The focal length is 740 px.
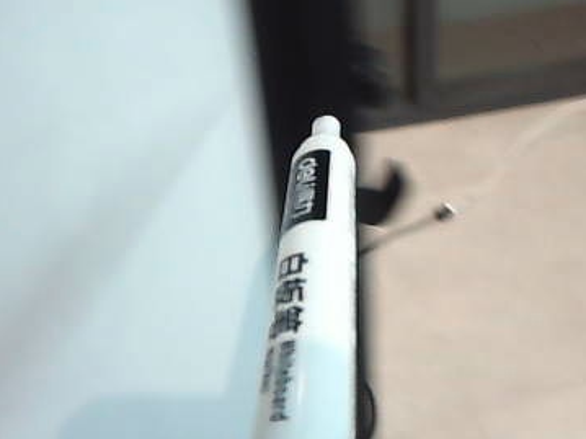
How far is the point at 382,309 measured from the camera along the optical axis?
4.772 feet

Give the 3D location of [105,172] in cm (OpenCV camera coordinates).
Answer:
(-6.3, -1.6, 26.1)

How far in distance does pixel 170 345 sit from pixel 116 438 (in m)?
0.058

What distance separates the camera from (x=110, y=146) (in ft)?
0.836

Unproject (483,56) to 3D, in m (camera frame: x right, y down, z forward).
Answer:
(0.501, -0.430, 1.898)

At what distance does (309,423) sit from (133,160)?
17.1 cm

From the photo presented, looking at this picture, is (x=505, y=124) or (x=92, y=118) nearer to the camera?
(x=92, y=118)

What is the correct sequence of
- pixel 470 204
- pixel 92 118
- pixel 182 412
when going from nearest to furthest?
pixel 92 118 < pixel 182 412 < pixel 470 204

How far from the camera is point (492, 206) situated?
169.0cm

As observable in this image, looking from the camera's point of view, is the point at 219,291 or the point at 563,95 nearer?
the point at 219,291

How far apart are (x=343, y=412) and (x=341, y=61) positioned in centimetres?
14.5

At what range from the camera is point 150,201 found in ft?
0.890

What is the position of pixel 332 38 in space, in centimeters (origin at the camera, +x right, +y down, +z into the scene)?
(1.2, -5.6, 22.7)

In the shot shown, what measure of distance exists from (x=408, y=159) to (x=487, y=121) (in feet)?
0.959

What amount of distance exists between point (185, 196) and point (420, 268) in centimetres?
131.0

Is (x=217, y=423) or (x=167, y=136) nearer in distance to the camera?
(x=167, y=136)

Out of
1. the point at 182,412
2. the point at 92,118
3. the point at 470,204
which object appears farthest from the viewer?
the point at 470,204

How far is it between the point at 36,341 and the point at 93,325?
0.022 m

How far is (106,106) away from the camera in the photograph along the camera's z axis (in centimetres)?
24.6

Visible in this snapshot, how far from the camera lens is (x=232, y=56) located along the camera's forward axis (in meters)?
0.243

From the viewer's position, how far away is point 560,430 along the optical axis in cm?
119.5

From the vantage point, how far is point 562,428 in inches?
47.16

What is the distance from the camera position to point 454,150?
1890 mm
